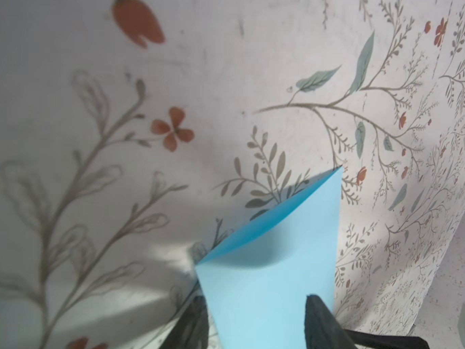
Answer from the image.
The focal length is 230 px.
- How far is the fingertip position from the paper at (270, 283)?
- About 3.0 centimetres.
